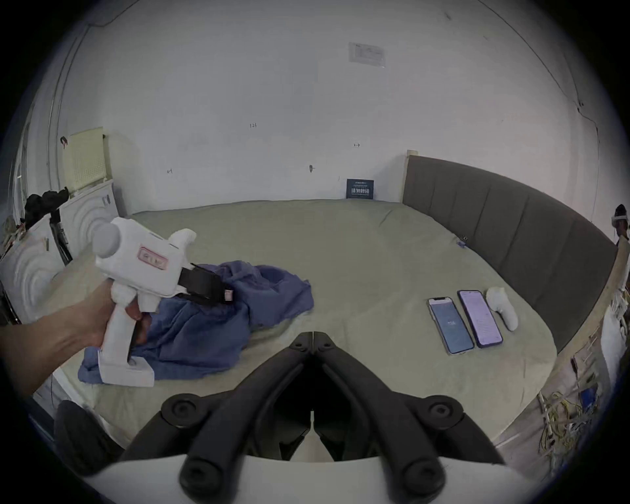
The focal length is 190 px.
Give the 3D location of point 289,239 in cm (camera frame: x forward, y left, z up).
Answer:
(60.7, 8.3, 4.3)

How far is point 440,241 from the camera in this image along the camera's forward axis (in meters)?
0.552

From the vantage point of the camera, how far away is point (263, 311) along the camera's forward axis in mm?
298

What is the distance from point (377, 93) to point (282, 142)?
64.6cm

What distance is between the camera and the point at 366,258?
0.506 meters

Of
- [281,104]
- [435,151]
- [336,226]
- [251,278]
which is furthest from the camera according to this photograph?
[435,151]

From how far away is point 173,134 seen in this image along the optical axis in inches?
32.06

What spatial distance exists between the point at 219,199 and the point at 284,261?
0.856m

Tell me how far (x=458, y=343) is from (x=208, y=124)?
1.434m

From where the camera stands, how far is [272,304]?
310 mm

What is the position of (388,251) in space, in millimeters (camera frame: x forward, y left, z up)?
(530, -219, 2)

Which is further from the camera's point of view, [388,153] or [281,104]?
[388,153]

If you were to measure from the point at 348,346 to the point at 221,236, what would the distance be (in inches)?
22.44

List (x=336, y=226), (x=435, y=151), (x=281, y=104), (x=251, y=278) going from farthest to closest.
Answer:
(x=435, y=151)
(x=281, y=104)
(x=336, y=226)
(x=251, y=278)

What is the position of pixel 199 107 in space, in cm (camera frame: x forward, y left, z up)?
(75.8, 70.2, 88.4)

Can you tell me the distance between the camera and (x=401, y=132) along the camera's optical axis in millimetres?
905

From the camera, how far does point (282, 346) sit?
286mm

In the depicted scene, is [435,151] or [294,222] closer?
[294,222]

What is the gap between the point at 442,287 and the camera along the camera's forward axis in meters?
0.388

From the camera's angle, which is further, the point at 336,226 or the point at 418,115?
the point at 418,115

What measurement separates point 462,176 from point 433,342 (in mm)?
619

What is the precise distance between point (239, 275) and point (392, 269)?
36.9 centimetres

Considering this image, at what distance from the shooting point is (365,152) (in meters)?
0.981
